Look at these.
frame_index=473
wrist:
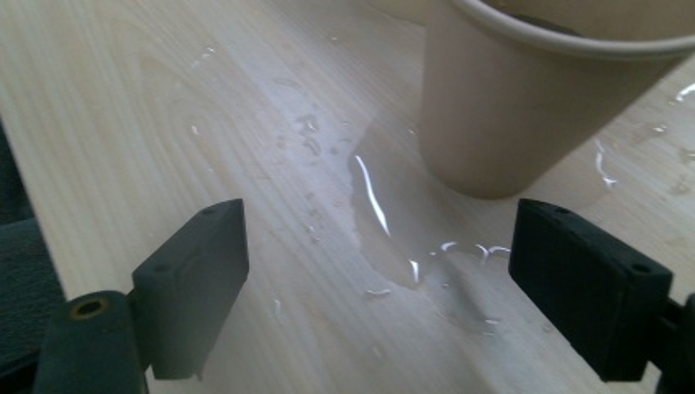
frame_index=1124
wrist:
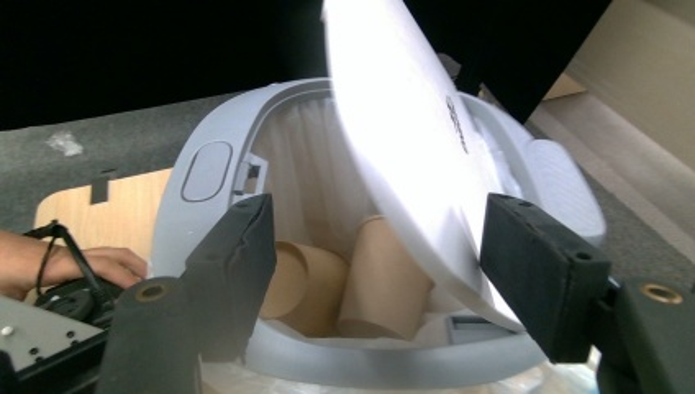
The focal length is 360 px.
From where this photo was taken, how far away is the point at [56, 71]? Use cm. 129.6 cm
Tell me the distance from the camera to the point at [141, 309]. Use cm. 6.1 cm
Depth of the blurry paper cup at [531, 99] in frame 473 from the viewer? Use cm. 8.4 cm
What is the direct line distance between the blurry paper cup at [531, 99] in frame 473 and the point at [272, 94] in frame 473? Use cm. 12.2 cm
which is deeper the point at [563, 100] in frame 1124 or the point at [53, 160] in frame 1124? the point at [563, 100] in frame 1124
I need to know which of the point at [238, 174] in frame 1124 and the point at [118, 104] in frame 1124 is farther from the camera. the point at [118, 104] in frame 1124
